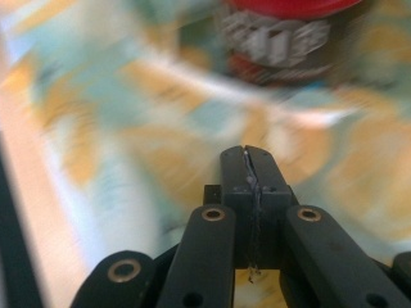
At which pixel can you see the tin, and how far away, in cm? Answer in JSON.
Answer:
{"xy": [282, 39], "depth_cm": 10.0}

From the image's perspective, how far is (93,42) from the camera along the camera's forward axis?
0.578 ft

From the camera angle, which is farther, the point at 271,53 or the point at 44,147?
the point at 44,147

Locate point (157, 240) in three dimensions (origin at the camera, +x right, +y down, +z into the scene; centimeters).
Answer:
(-2.2, 4.1, 13.2)

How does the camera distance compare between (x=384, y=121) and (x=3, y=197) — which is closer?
(x=384, y=121)

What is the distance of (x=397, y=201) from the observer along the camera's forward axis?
0.368ft

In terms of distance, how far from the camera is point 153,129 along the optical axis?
150 mm

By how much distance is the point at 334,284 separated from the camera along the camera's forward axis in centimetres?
4.6

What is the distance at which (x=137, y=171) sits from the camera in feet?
0.470

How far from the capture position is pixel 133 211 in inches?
5.43

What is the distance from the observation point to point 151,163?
14.4cm

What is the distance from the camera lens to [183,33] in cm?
16.0

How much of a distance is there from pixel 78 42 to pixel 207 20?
0.084m

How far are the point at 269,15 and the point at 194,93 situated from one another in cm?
6.4

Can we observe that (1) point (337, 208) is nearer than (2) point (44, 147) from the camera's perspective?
Yes

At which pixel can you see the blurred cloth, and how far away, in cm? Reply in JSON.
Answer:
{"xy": [142, 140], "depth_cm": 14.9}

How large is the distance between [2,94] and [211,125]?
15.1cm

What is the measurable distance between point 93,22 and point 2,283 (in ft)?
0.621

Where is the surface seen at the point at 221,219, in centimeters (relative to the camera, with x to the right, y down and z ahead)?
(0.4, 1.6, 6.9)
